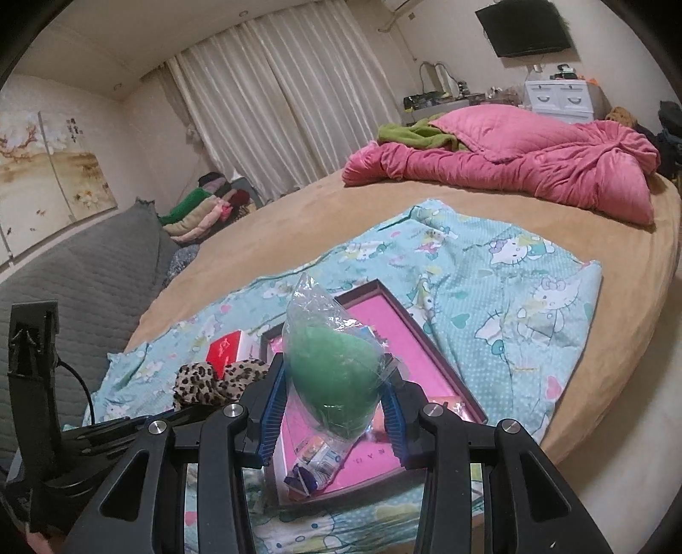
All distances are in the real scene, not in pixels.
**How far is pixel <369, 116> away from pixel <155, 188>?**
Roughly 8.5 feet

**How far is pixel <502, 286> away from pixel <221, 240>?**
Roughly 4.9 feet

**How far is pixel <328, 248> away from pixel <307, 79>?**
Roughly 8.8 feet

